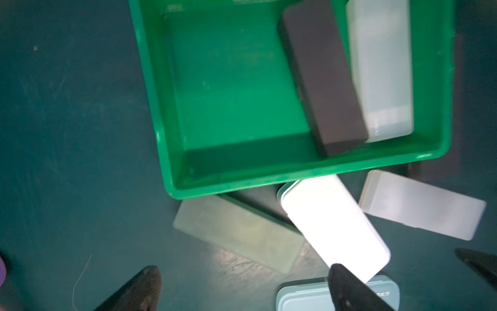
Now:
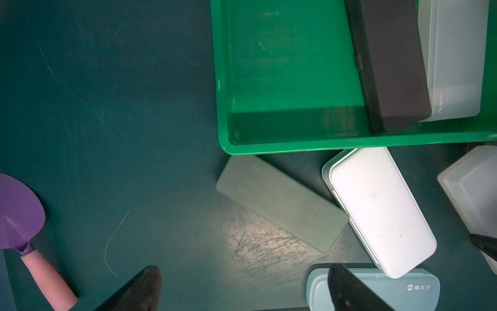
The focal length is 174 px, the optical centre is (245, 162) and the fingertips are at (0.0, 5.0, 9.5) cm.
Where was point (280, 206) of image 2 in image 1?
[238, 235]
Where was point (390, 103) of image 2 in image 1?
[330, 130]
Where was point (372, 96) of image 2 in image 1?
[314, 124]
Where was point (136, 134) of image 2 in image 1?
[92, 180]
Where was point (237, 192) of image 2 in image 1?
[195, 227]
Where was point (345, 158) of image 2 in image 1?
[295, 184]
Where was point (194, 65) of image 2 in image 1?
[142, 109]
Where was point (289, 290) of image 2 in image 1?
[260, 310]
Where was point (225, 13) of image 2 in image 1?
[166, 58]
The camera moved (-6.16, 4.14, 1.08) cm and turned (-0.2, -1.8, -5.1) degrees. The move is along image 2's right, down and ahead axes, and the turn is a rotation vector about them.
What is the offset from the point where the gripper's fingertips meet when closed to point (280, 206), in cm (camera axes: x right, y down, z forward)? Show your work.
In image 1: (238, 235)
Lens distortion: small
Without the rotation = (238, 235) rotated by (0.2, 1.8, 5.1) degrees = (237, 234)
Shift in x = 237 - 280 = -43 px
Pixels from centre = 237 - 245 = -8 px
Depth = (focal length · move right - pixels from centre · move ahead) / shift = (174 · (-6.16) - (-8) · 1.08) / (-43) = (-1071.84 - (-8.64)) / (-43) = -1063.2 / (-43) = 24.7 cm
Right of the camera ≈ 4.9 cm
Down from the camera ≈ 5.7 cm
From the fingertips = (right, down, depth) - fingertips = (4.9, 5.7, 24.7) - (0.0, 5.0, 9.5) = (4.9, 0.7, 15.2) cm
Would closing now pinch that exact spot? no
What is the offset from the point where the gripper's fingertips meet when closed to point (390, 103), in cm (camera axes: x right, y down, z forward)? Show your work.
In image 1: (330, 130)
Lens distortion: small
Without the rotation = (330, 130) rotated by (0.2, 1.8, 5.1) degrees = (340, 137)
Shift in x = 340 - 390 = -50 px
Pixels from centre = 340 - 245 = 95 px
Depth = (focal length · move right - pixels from centre · move ahead) / shift = (174 · (-6.16) - 95 · 1.08) / (-50) = (-1071.84 - 102.6) / (-50) = -1174.44 / (-50) = 23.5 cm
Right of the camera ≈ 19.6 cm
Down from the camera ≈ -7.6 cm
From the fingertips = (right, down, depth) - fingertips = (19.6, -7.6, 23.5) - (0.0, 5.0, 9.5) = (19.6, -12.6, 14.0) cm
Would closing now pinch that exact spot? no
